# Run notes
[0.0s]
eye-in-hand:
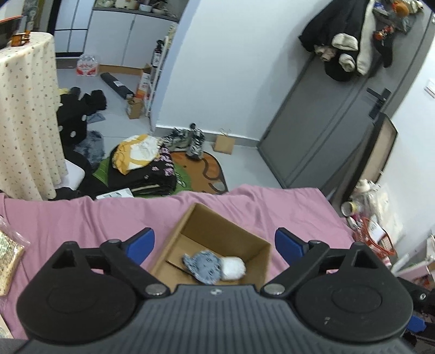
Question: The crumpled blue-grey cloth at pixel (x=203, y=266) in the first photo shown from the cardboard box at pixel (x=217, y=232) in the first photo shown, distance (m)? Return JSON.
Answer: {"answer_m": 0.064}

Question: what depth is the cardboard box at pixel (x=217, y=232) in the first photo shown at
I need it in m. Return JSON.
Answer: {"answer_m": 0.341}

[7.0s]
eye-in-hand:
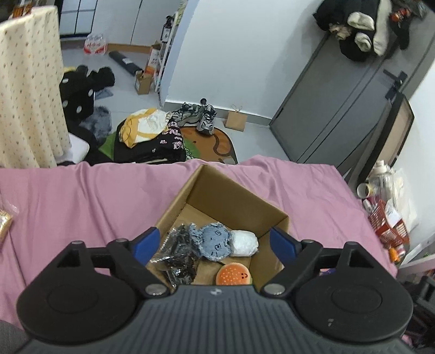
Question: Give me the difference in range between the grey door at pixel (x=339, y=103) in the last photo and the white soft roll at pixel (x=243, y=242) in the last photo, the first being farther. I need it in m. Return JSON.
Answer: {"answer_m": 0.734}

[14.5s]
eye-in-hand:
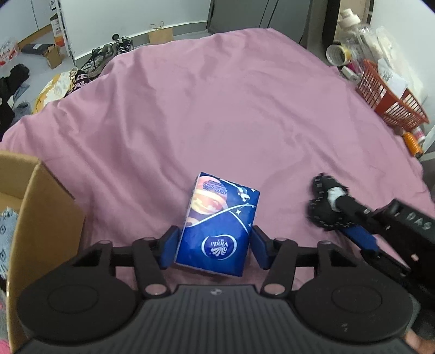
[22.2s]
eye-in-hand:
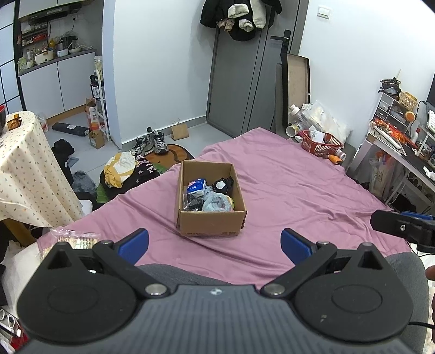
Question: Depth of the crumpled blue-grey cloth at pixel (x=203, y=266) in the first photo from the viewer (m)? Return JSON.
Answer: {"answer_m": 0.313}

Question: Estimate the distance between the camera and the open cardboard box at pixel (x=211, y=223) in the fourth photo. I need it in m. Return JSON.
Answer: {"answer_m": 0.452}

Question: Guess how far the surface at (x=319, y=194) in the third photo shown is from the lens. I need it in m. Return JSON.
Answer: {"answer_m": 0.177}

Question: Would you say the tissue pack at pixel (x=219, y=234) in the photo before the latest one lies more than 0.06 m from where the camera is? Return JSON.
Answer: {"answer": true}

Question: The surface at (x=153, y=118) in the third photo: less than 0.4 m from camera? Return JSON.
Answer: {"answer": true}

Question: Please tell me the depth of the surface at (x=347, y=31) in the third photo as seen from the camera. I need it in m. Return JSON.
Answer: {"answer_m": 0.317}

